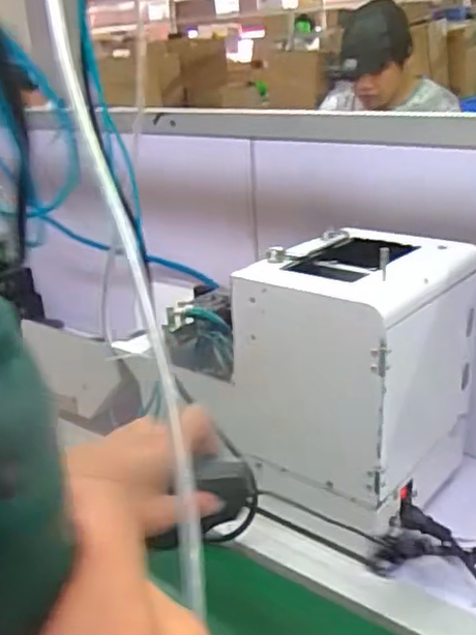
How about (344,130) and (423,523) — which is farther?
(344,130)

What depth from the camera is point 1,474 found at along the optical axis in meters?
0.160

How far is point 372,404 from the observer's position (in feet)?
1.926

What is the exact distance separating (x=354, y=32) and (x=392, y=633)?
1.782m

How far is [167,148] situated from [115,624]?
930 millimetres

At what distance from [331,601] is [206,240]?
58.2 cm

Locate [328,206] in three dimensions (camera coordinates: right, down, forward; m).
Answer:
(0.121, -0.148, 0.882)

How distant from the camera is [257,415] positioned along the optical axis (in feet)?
2.292

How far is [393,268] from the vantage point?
650 mm

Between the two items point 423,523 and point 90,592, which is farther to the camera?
point 423,523

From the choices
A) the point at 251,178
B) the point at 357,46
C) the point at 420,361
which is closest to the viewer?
the point at 420,361

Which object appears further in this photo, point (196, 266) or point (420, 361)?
point (196, 266)

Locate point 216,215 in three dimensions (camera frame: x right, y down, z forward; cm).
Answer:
(-3.2, -15.4, 100.2)

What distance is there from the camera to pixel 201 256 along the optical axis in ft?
3.453

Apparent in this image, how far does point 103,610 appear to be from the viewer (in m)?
0.169

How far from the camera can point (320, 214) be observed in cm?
89.4

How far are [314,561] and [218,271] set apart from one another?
501 mm

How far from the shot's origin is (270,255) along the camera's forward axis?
0.694 meters

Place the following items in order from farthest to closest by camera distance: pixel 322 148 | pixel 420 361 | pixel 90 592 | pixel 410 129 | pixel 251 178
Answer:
pixel 251 178 > pixel 322 148 > pixel 410 129 > pixel 420 361 > pixel 90 592

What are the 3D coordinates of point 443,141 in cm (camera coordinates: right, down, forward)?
(22.7, -19.5, 73.3)

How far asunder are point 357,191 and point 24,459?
0.739 metres

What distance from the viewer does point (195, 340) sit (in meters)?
0.800

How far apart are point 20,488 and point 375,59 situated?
1993 millimetres
